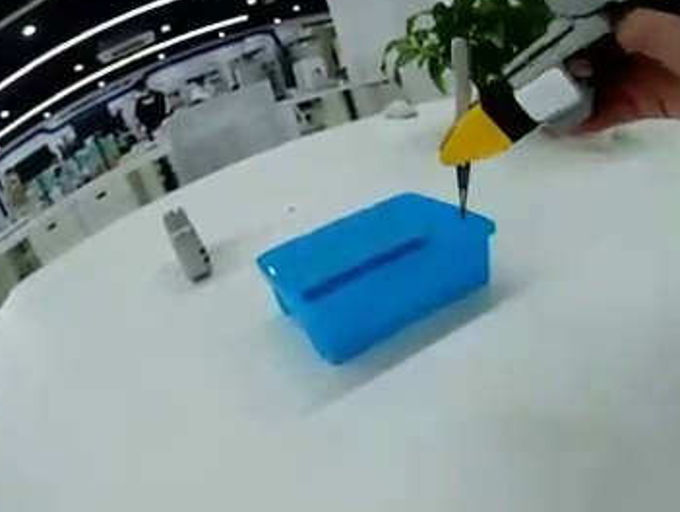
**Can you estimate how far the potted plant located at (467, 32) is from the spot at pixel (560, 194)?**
Roughly 35.4 centimeters in a straight line.

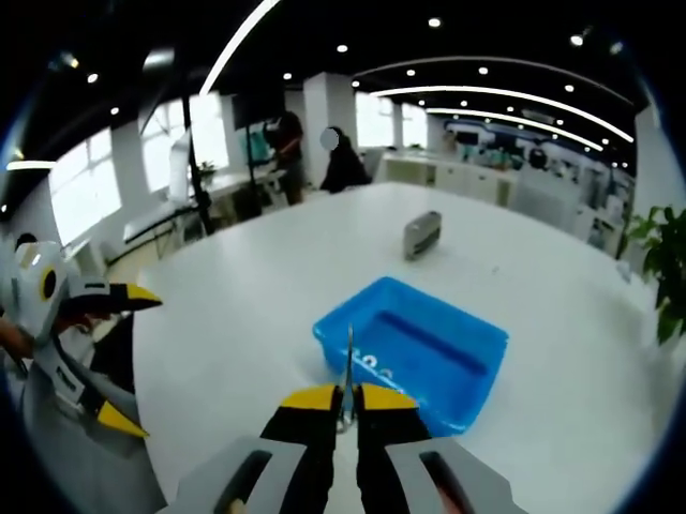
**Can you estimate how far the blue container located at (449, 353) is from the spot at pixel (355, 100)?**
Roughly 436.3 centimeters in a straight line.

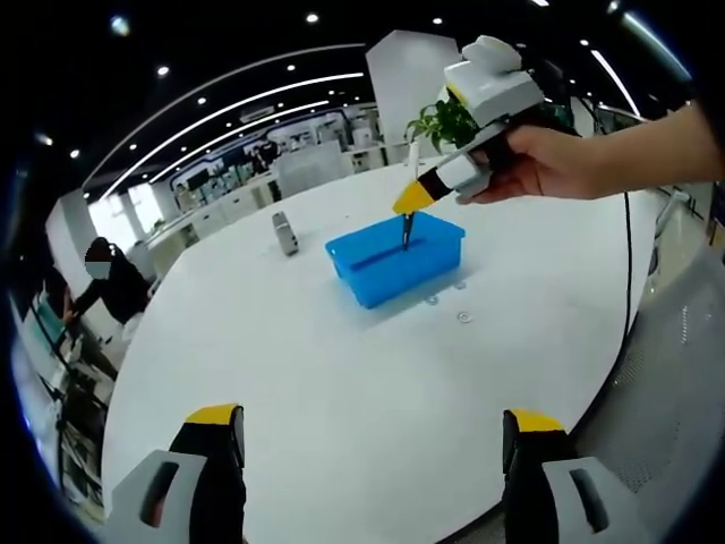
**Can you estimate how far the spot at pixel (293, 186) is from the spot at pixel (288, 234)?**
Roughly 122.8 centimeters in a straight line.

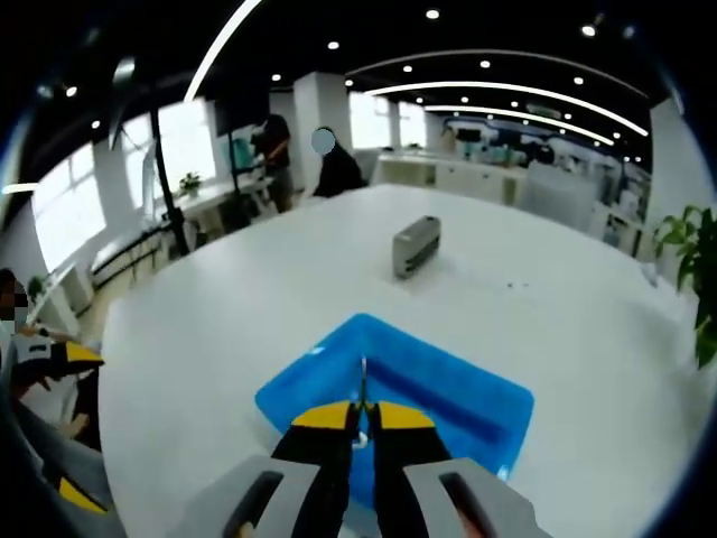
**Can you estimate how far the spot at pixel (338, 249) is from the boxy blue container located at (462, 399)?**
Roughly 35.8 centimeters in a straight line.

